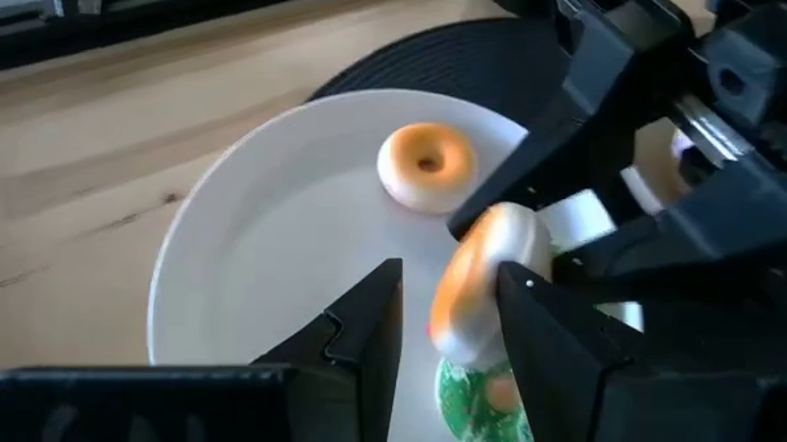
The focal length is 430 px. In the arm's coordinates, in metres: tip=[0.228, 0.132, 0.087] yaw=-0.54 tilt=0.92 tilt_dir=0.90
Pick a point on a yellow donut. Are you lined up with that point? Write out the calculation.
Yellow donut: at (486, 284)
Where the gripper would land if lowered vertically: (451, 297)
Error right in the image ≈ 0.009 m
Error up in the image ≈ 0.002 m
Image right, in the arm's axes = (cos(yaw), sin(yaw)) = (cos(-0.54), sin(-0.54)) = (0.858, -0.514)
Image up, in the arm's axes = (-sin(yaw), cos(yaw)) = (0.514, 0.858)
Move = error right × image right + error up × image up = 0.009 × (0.858, -0.514) + 0.002 × (0.514, 0.858) = (0.009, -0.003) m
Goal = tip + move = (0.228, 0.132) + (0.009, -0.003) = (0.237, 0.129) m
Length of the move = √(0.009² + (-0.003)²) = 0.009 m
Lined up (within 0.02 m)? 0.009 < 0.02, so yes
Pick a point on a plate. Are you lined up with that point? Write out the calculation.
Plate: at (259, 243)
Where the gripper would land if lowered vertically: (451, 297)
Error right in the image ≈ -0.071 m
Error up in the image ≈ 0.049 m
Image right, in the arm's axes = (cos(yaw), sin(yaw)) = (cos(-0.54), sin(-0.54)) = (0.858, -0.514)
Image up, in the arm's axes = (-sin(yaw), cos(yaw)) = (0.514, 0.858)
Move = error right × image right + error up × image up = -0.071 × (0.858, -0.514) + 0.049 × (0.514, 0.858) = (-0.036, 0.079) m
Goal = tip + move = (0.228, 0.132) + (-0.036, 0.079) = (0.192, 0.211) m
Length of the move = √((-0.036)² + 0.079²) = 0.087 m
Lined up (within 0.02 m)? 0.087 ≥ 0.02, so no
